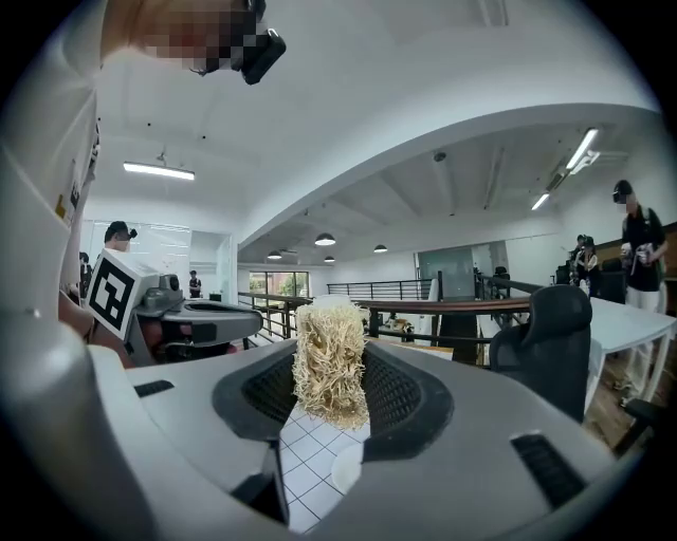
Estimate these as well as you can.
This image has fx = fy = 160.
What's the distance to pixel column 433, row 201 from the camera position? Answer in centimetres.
455.8
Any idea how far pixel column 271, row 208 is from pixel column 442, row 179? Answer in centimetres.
414.5
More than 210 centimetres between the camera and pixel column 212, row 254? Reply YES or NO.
YES.
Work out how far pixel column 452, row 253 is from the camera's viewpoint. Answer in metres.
5.584
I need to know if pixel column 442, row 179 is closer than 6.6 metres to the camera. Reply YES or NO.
YES.
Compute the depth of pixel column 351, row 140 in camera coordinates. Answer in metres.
1.280
